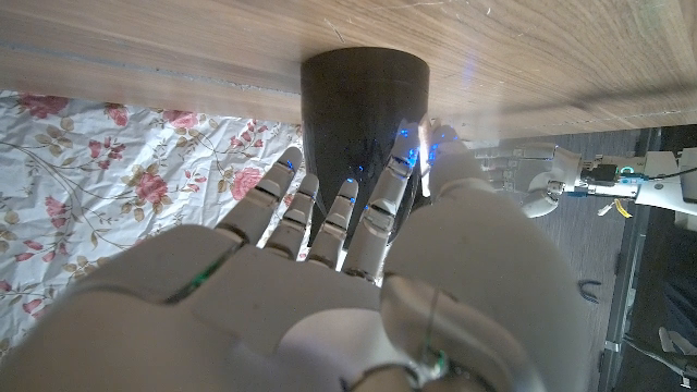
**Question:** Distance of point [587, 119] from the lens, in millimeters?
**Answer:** 519 millimeters, roughly.

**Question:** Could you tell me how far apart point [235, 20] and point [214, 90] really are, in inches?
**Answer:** Just about 8.6 inches.

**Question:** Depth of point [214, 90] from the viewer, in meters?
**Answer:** I'd say 0.374 meters.

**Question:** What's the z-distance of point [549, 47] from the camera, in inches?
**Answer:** It's 8.9 inches away.

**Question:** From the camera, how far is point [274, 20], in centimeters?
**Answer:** About 19.2 centimeters.

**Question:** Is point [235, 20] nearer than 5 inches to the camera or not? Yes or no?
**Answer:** no

